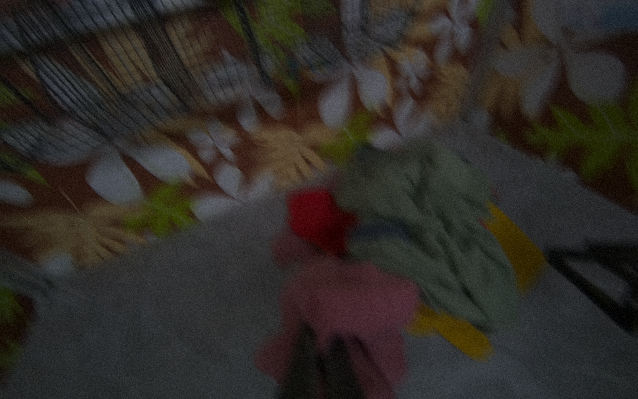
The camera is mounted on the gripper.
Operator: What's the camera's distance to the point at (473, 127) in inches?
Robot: approx. 24.8 inches
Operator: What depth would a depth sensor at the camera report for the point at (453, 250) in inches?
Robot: approx. 9.6 inches
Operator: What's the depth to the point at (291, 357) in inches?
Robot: approx. 2.7 inches
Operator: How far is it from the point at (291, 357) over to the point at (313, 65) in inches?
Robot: approx. 14.1 inches
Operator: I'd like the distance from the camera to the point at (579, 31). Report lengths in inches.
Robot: approx. 17.0 inches
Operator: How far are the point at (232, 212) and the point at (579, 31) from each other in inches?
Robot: approx. 31.7 inches
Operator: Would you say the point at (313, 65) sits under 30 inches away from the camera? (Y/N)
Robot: Y
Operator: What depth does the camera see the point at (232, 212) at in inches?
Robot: approx. 22.1 inches
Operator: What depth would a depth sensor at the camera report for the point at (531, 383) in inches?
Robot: approx. 11.2 inches
